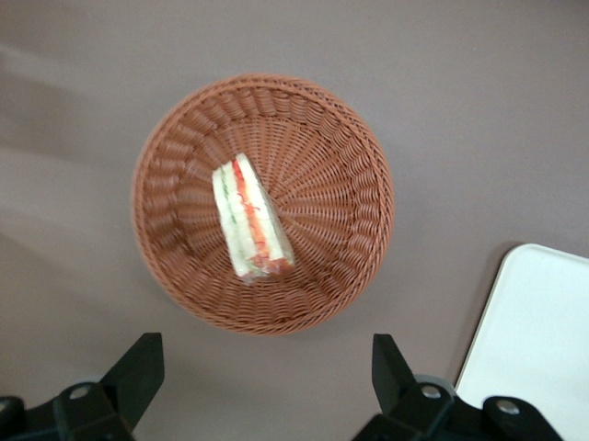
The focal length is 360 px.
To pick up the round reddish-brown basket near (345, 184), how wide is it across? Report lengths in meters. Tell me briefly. Probably around 0.290 m.
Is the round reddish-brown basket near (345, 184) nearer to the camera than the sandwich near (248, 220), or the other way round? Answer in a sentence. The sandwich is closer to the camera.
